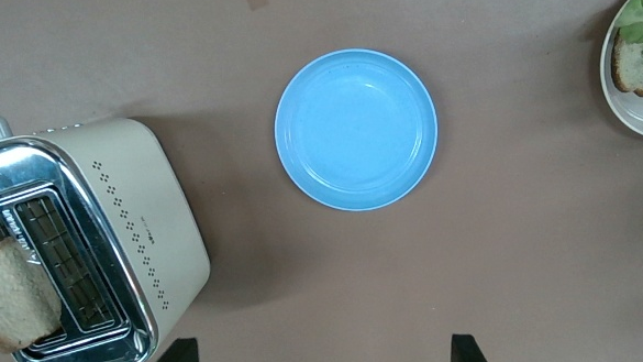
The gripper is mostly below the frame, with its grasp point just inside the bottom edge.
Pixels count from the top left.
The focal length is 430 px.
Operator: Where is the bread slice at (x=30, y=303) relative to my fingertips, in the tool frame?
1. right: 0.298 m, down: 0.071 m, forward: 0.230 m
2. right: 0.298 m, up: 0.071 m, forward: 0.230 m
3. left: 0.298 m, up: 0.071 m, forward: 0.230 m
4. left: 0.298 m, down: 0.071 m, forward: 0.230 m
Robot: 4
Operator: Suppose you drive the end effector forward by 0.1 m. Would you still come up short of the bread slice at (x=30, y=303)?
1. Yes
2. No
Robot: 1
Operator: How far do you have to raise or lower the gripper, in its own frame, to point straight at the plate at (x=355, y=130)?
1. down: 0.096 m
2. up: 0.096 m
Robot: 2
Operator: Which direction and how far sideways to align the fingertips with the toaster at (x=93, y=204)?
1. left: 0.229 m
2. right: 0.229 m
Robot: 1
